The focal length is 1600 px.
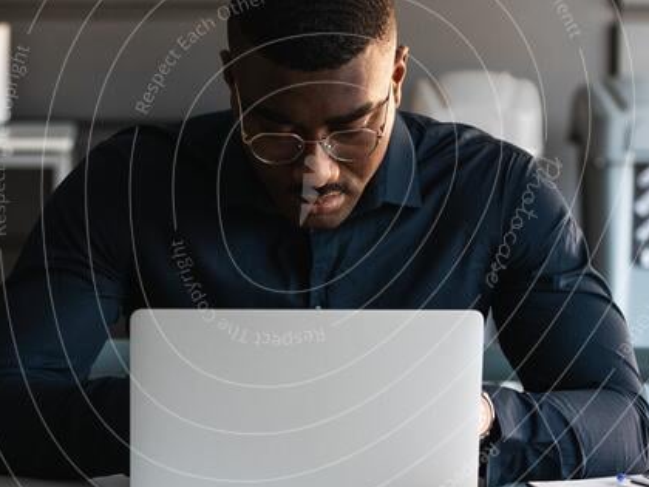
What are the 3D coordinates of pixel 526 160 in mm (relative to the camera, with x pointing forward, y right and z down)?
(2104, 265, -110)

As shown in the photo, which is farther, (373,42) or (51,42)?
(51,42)

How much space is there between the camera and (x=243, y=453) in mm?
1411

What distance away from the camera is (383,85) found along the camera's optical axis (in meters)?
1.83

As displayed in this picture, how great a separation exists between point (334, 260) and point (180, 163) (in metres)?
0.24

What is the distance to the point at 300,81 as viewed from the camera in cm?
176

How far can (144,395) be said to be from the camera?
1394 mm

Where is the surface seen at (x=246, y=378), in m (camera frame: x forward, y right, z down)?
(1.38, -0.07, 0.12)

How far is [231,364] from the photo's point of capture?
138cm

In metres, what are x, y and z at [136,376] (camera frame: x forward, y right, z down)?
(1.39, -0.16, 0.12)

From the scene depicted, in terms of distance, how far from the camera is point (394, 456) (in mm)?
1414

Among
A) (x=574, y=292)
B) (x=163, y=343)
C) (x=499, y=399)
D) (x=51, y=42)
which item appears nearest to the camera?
(x=163, y=343)

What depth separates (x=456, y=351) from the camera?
139cm

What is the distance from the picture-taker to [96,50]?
16.7ft

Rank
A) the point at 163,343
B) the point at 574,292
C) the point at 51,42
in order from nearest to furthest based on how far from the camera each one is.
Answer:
the point at 163,343, the point at 574,292, the point at 51,42

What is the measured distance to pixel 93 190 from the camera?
2.03 metres

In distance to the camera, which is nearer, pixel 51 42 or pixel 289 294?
pixel 289 294

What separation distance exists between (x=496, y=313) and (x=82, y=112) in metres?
3.23

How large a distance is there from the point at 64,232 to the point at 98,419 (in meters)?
0.40

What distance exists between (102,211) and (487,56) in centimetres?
321

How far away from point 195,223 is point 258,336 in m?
0.66

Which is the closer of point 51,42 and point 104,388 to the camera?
point 104,388

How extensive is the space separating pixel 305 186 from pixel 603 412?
42cm
